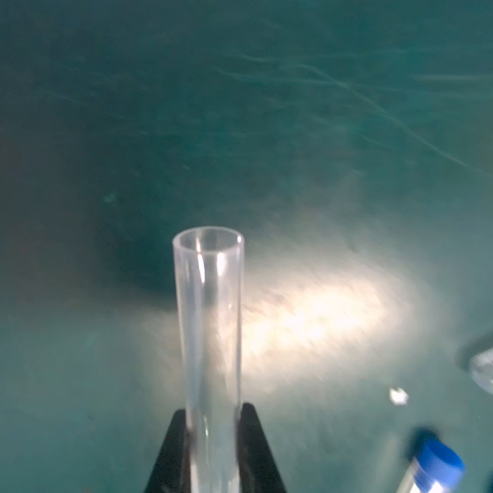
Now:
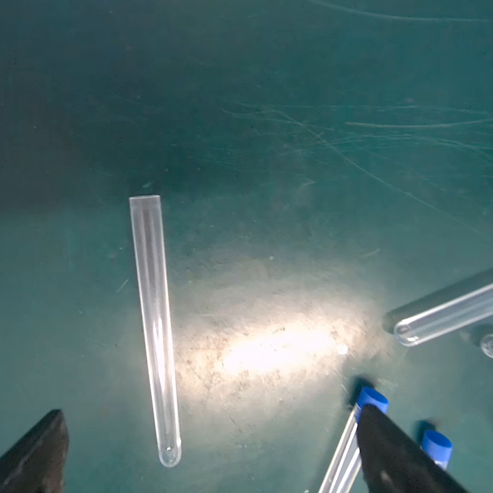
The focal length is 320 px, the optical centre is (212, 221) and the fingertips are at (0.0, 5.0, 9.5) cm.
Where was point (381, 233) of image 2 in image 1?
[458, 239]
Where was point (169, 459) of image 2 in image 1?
out of view
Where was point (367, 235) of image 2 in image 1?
[436, 242]
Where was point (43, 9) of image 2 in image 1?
out of view
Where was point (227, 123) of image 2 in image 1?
[227, 92]
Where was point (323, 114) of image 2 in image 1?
[379, 66]
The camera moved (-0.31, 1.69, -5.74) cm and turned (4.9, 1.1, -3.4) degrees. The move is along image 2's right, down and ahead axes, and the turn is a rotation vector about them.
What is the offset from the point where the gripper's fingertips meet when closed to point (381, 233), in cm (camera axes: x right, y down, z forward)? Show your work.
Same point in image 1: (458, 239)
Lens distortion: small
With the camera's turn undone = (458, 239) rotated by (-4.9, -1.1, 3.4) degrees = (449, 281)
Parallax in x = 449 − 381 = 68 px
Pixels from centre = 449 − 212 = 237 px
Depth = (focal length × move right − pixels from centre × move ahead) / parallax = (320 × (-0.31) − 237 × (-5.74)) / 68 = (-99.2 − (-1360.38)) / 68 = 1261.18 / 68 = 18.5 cm
Right of the camera = (x − centre x) × depth / focal length = (381 − 212) × 18.5 / 320 = 9.8 cm
Down from the camera = (y − centre y) × depth / focal length = (233 − 221) × 18.5 / 320 = 0.7 cm
From the fingertips = (right, down, depth) − fingertips = (9.8, 0.7, 18.5) − (0.0, 5.0, 9.5) = (9.8, -4.3, 9.0) cm
Between the fingers? no
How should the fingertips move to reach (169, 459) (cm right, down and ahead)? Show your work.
Same point in image 1: out of view, so can't triangulate
Depth by eye ≈ 19.9 cm
Right of the camera ≈ -2.7 cm
Down from the camera ≈ 13.8 cm
From the fingertips = (right, down, depth) − fingertips = (-2.7, 13.8, 19.9) − (0.0, 5.0, 9.5) = (-2.7, 8.8, 10.4) cm
Between the fingers? no
